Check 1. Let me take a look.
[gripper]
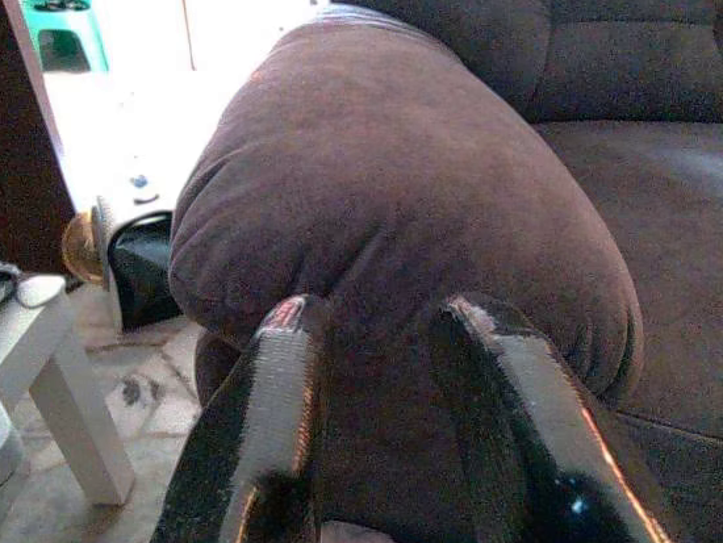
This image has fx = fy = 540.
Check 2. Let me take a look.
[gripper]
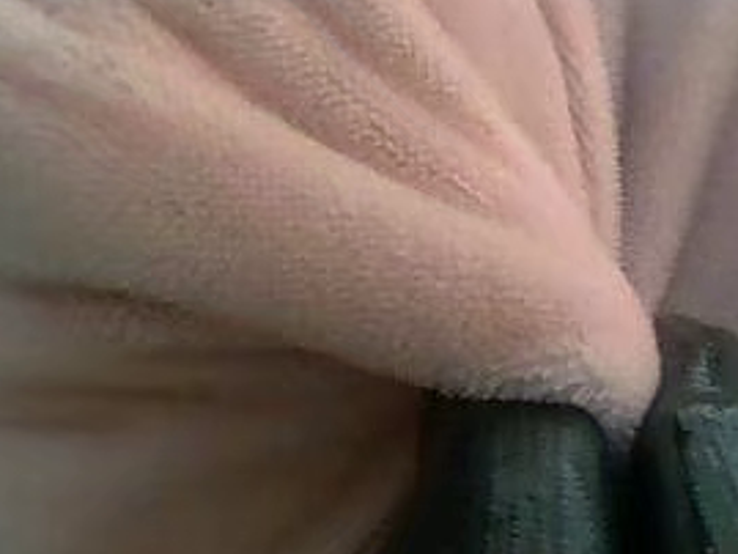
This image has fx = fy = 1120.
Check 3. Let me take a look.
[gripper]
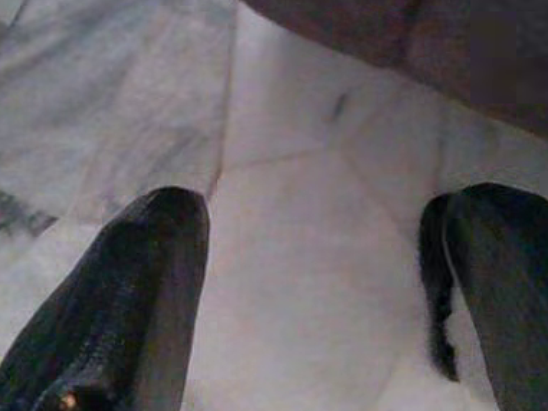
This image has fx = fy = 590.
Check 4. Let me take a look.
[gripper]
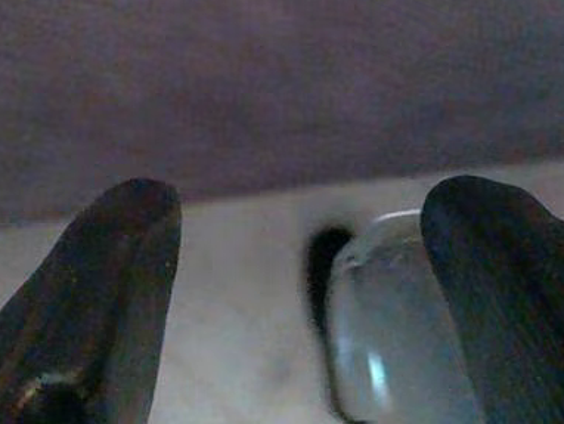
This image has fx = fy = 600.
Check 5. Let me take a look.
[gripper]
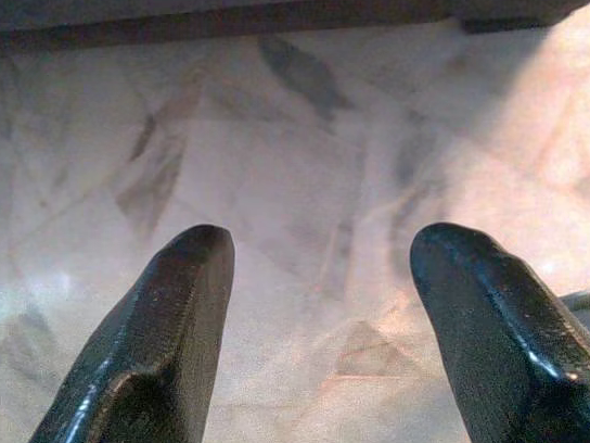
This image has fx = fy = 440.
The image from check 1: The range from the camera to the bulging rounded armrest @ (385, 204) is 23.6 centimeters.
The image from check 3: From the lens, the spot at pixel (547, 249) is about 7.2 centimeters away.
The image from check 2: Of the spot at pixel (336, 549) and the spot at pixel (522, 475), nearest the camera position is the spot at pixel (522, 475).
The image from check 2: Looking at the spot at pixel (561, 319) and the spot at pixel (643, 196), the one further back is the spot at pixel (643, 196).
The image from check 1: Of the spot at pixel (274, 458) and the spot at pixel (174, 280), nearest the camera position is the spot at pixel (274, 458).
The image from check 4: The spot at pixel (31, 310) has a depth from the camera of 6.4 centimeters.
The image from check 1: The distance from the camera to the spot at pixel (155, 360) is 92.8 centimeters.
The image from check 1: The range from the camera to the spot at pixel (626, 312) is 26.8 centimeters.
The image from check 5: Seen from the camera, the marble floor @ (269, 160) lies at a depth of 79.0 centimeters.
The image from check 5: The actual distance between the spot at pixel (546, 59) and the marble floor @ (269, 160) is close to 45.6 centimeters.
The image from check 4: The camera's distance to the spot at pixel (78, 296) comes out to 6.5 centimeters.
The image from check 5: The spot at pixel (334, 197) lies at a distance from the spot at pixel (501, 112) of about 28.1 centimeters.
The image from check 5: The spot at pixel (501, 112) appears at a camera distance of 64.4 centimeters.
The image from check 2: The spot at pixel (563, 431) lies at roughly 7.0 centimeters from the camera.
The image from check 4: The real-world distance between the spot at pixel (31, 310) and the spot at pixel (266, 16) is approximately 14.0 centimeters.
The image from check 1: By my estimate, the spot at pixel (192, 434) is 6.3 centimeters from the camera.
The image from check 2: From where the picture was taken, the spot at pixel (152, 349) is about 8.6 centimeters away.
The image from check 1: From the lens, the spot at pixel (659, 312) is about 37.7 centimeters away.
